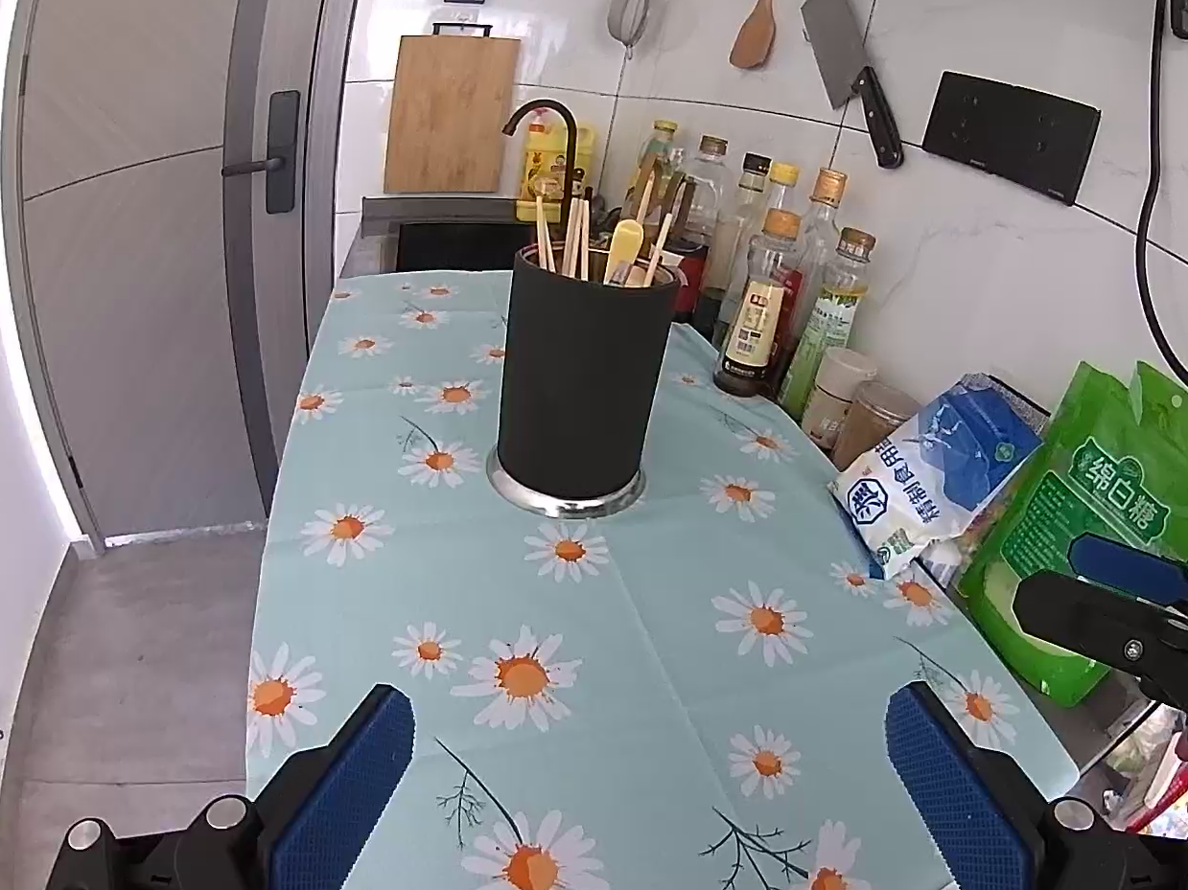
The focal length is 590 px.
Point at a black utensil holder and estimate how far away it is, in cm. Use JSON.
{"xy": [582, 384], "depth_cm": 35.4}
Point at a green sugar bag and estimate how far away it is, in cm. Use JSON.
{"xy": [1121, 516], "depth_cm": 30.7}
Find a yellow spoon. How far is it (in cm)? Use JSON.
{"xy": [626, 247], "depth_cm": 30.8}
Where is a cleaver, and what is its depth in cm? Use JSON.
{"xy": [847, 66], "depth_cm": 47.7}
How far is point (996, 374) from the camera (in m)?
0.43
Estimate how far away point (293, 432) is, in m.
0.42
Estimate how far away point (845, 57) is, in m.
0.48
